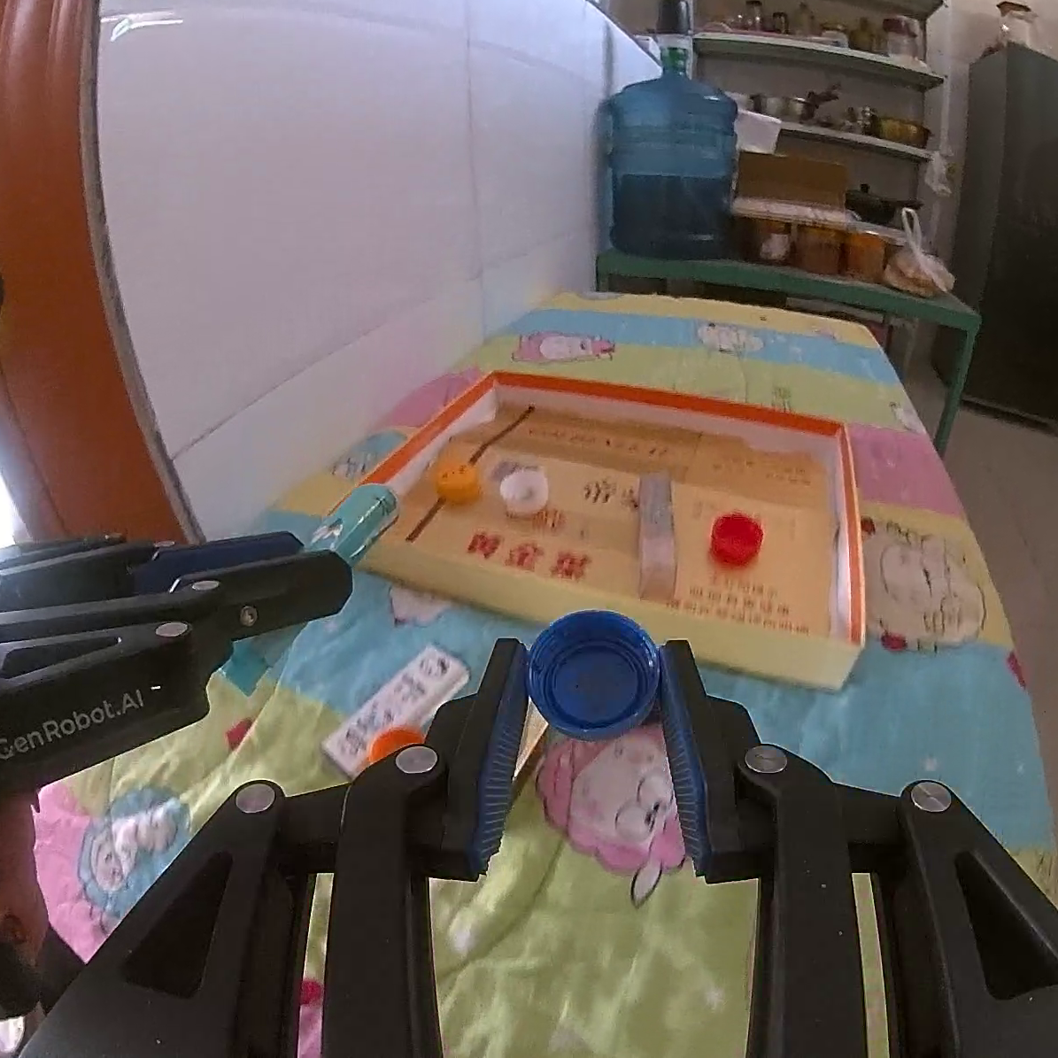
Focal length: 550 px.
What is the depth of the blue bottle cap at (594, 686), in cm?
13.1
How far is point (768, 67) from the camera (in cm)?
161.1
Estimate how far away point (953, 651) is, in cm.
25.3
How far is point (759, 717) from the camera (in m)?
0.229
